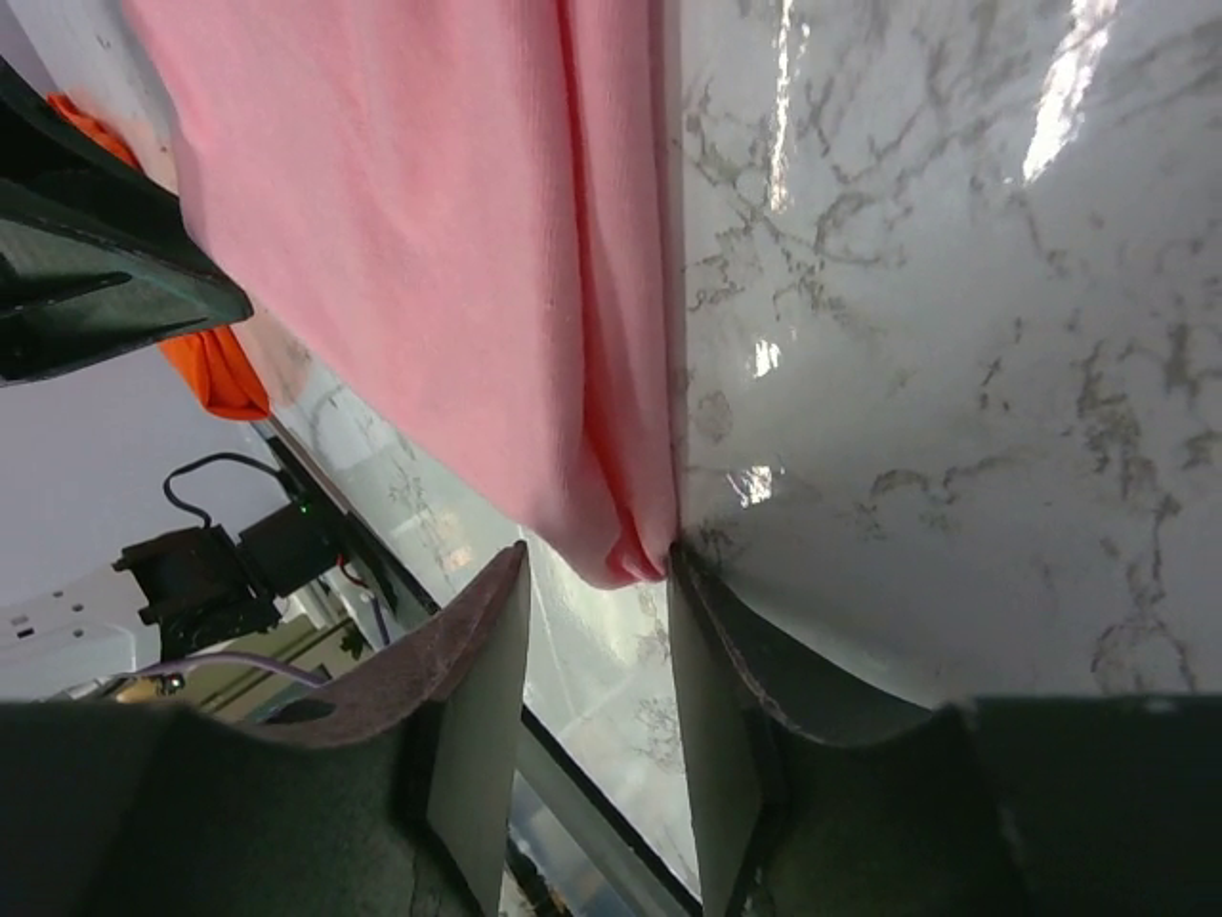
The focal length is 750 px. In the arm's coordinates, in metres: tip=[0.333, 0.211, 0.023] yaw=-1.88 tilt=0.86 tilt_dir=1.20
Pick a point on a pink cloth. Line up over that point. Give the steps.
Pink cloth: at (422, 180)
Where the gripper would land: (598, 564)
Error right in the image ≈ -0.049 m
Error up in the image ≈ 0.061 m
Image right, in the arm's axes = (cos(yaw), sin(yaw)) = (cos(-1.88), sin(-1.88)) = (-0.304, -0.953)
Image up, in the arm's axes = (-sin(yaw), cos(yaw)) = (0.953, -0.304)
Move = error right × image right + error up × image up = -0.049 × (-0.304, -0.953) + 0.061 × (0.953, -0.304) = (0.073, 0.028) m
Goal = tip + move = (0.333, 0.211) + (0.073, 0.028) = (0.406, 0.239) m
Distance to move = √(0.073² + 0.028²) = 0.078 m
Already lined up (within 0.02 m)? 0.078 ≥ 0.02, so no
